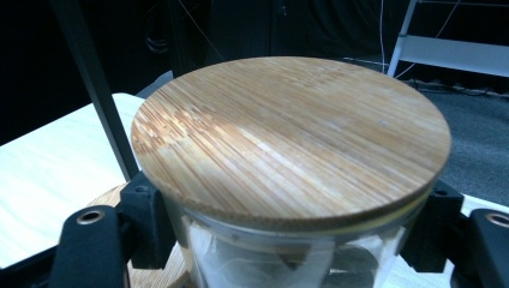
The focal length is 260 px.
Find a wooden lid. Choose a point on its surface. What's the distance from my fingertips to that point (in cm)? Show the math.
Where the fingertips would meet: at (274, 159), depth ≈ 11.2 cm
Wooden lid: at (288, 143), depth ≈ 6.1 cm
Forward = object depth - fingertip depth = 6.1 - 11.2 = -5.1 cm
Right of the fingertips ≈ -0.1 cm
Down from the fingertips ≈ -0.7 cm
Distance = sqrt(forward^2 + right^2 + down^2) = sqrt((-5.1)^2 + (-0.1)^2 + (-0.7)^2) = 5.1 cm
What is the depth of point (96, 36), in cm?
114.2
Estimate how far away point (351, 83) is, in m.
0.085
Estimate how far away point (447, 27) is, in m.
1.437
